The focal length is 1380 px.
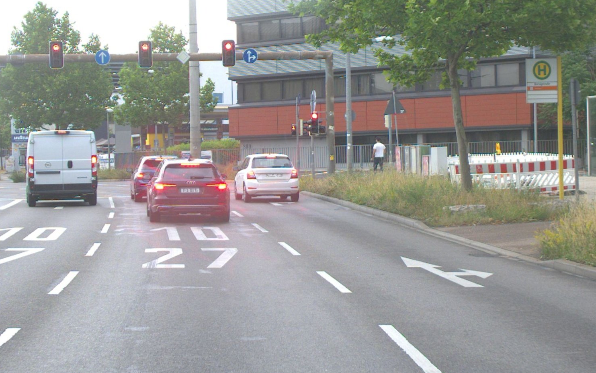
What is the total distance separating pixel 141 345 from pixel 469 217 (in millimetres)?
18270

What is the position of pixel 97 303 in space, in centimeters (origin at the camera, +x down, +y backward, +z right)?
(120, -1425, -208)

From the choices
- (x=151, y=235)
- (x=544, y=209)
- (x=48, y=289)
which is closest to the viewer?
(x=48, y=289)

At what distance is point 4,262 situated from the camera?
19.1 metres

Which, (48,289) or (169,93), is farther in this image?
(169,93)

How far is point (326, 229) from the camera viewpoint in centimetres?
2785

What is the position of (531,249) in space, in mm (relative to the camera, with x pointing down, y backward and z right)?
(1006, -22147, 3741)

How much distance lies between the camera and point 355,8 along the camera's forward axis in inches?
1174

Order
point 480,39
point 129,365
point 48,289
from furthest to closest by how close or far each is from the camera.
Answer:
point 480,39
point 48,289
point 129,365

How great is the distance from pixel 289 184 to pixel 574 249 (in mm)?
21830

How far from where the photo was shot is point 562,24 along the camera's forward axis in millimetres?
30040

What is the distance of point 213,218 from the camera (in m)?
29.9

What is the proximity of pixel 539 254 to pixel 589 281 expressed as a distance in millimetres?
4090

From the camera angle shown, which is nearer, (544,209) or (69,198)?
(544,209)

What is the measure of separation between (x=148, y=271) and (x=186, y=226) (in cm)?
1005

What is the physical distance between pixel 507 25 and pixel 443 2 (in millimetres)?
2871

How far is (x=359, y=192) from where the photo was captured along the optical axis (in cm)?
4018

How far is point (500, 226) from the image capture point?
89.9 ft

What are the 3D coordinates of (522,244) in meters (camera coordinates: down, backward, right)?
(0.97, -23.11, 3.76)

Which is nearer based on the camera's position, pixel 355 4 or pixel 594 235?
pixel 594 235

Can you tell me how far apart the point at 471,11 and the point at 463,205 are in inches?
161

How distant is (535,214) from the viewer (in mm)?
28806

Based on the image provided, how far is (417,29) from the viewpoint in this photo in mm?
29215
